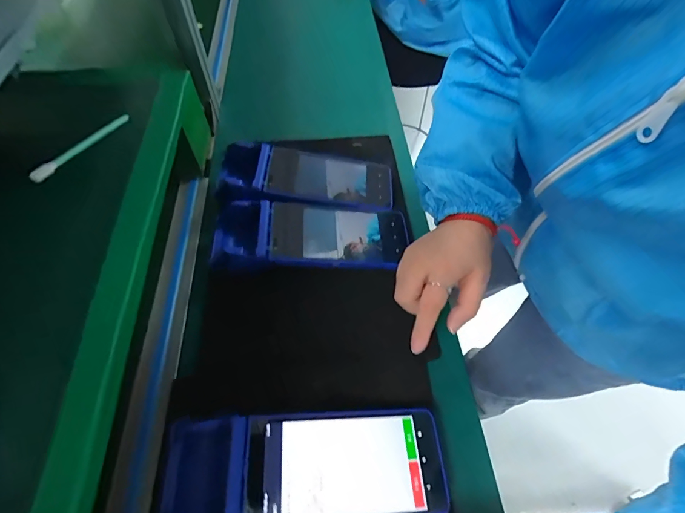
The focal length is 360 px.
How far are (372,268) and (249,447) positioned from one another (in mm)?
211

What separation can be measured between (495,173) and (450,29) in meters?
0.767

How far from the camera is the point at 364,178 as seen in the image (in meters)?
0.471

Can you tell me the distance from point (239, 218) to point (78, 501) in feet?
0.914

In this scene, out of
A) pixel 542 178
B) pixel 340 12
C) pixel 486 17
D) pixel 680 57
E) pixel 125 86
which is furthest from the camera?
pixel 340 12

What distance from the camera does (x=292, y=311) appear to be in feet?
1.235

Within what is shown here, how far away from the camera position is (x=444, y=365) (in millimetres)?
373

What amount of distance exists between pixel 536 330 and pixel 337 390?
359mm

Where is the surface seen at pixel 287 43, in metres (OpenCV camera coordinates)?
(-0.155, -0.599, 1.011)

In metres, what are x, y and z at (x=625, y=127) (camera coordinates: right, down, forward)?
(0.158, -0.072, 0.200)

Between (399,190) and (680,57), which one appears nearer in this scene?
(680,57)

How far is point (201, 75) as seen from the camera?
0.587m

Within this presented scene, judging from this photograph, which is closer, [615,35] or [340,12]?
[615,35]

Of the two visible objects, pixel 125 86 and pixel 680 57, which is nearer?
pixel 680 57

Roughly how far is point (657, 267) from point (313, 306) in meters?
0.279

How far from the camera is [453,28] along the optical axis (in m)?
0.908

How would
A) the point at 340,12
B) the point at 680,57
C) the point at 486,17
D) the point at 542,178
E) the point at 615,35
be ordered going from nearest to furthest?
the point at 680,57
the point at 615,35
the point at 542,178
the point at 486,17
the point at 340,12

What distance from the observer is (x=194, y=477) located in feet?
0.893

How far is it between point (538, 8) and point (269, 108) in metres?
0.779

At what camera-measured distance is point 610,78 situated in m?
0.209

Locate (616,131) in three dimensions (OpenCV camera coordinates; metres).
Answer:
(0.157, -0.072, 0.206)

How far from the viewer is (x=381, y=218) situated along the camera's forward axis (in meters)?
0.439

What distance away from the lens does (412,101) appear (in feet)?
4.835
